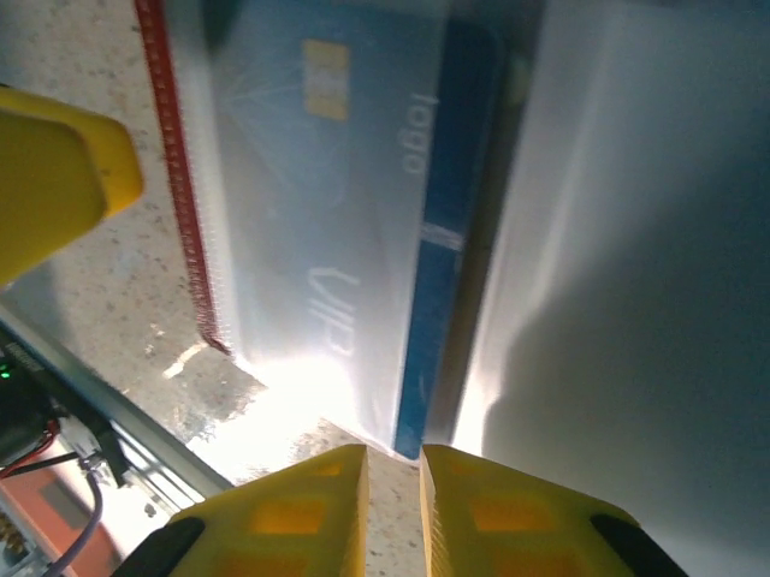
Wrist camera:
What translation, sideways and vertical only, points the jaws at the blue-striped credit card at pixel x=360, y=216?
left: 0.2 inches, up: 1.9 inches
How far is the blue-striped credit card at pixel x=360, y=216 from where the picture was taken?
roughly 3.2 inches
